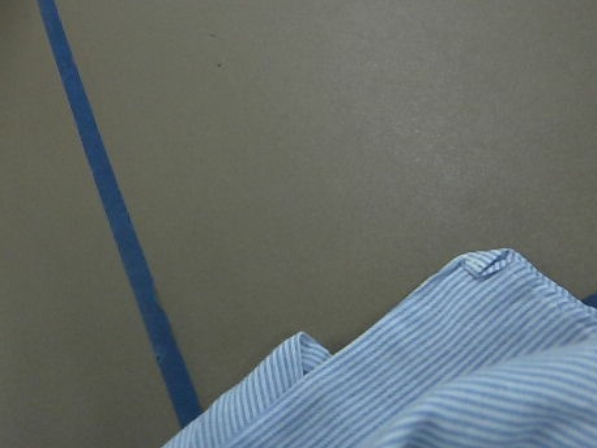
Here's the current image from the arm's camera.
The point at x=260, y=67 is at a depth of 30 cm.
In this image, the depth of the point at x=335, y=59 is roughly 29 cm.
The depth of the point at x=469, y=225 is 24 cm.
From where the picture was taken, the point at x=301, y=429 is about 21 cm away.
The distance separating the point at x=392, y=143 and the point at x=469, y=225 is roughly 5 cm.
For the point at x=392, y=143 versus the point at x=318, y=7, the deeper object is the point at x=318, y=7.
The 3D distance between the point at x=335, y=59 and the point at x=301, y=429 comes to 17 cm.
The point at x=84, y=295 has a depth from the camera of 26 cm.
